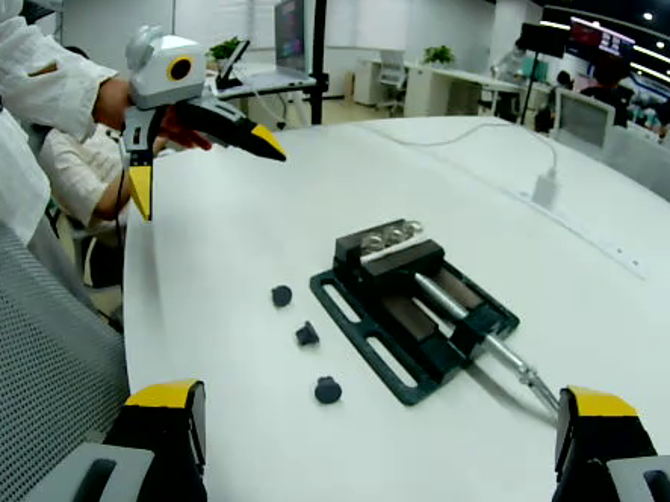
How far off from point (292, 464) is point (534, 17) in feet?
22.25

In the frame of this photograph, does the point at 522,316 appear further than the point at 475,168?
No

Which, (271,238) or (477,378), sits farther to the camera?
(271,238)

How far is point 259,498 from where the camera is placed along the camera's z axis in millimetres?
145

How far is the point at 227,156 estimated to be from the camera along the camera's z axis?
22.80 inches

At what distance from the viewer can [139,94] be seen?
0.776 feet

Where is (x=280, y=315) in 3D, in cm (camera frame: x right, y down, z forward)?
(-4.7, 5.5, 26.8)

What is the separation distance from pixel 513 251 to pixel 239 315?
31.4 cm

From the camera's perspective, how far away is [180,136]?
34.3 cm

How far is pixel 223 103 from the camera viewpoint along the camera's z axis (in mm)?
320

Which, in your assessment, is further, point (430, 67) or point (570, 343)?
point (430, 67)

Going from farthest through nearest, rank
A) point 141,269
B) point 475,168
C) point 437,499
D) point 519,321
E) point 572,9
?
1. point 572,9
2. point 475,168
3. point 141,269
4. point 519,321
5. point 437,499

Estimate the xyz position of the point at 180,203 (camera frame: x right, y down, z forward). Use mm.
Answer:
(-226, -66, 426)

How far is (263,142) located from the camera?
12.35 inches

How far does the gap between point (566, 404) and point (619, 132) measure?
1.13 m

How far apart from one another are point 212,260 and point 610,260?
516 millimetres

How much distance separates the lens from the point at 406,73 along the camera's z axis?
379.6cm

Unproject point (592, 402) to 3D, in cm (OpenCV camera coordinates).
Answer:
(8.6, 5.5, 7.5)

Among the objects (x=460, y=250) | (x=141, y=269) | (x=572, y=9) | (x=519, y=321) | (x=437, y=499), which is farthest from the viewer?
(x=572, y=9)

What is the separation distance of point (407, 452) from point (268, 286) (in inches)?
7.46

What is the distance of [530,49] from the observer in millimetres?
2688

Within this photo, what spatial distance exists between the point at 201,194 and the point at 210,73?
8.209 feet

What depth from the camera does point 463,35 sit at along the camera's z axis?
4813 millimetres
